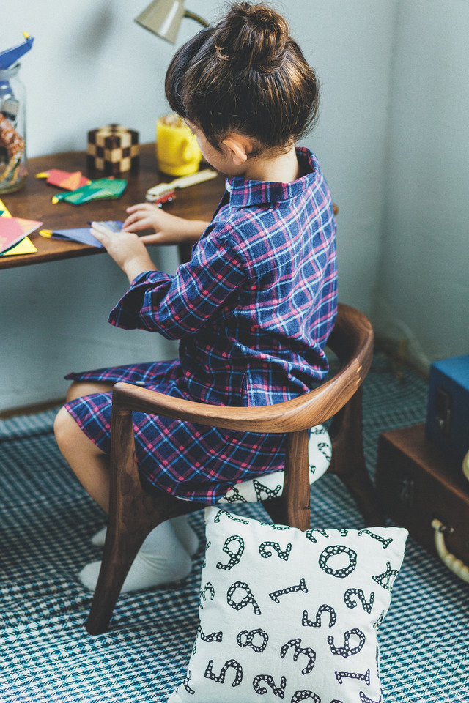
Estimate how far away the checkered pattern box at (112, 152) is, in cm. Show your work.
Edges: (86, 148), (139, 148)
Actual span ~ 9.3 cm
Apparent span = 139 - 86 = 53 px
Focal length ~ 1410 px
Depth = focal length * actual span / apparent span = 1410 * 9.3 / 53 = 247.4 cm
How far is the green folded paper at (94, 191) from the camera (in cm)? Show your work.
Edges: (52, 198), (126, 185)
Actual span ~ 12.8 cm
Apparent span = sqrt((126 - 52)**2 + (198 - 185)**2) = 75 px
Depth = focal length * actual span / apparent span = 1410 * 12.8 / 75 = 240.6 cm
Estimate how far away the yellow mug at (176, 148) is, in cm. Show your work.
Edges: (176, 113), (176, 176)
Actual span ~ 11.0 cm
Apparent span = 176 - 113 = 63 px
Depth = focal length * actual span / apparent span = 1410 * 11.0 / 63 = 246.2 cm
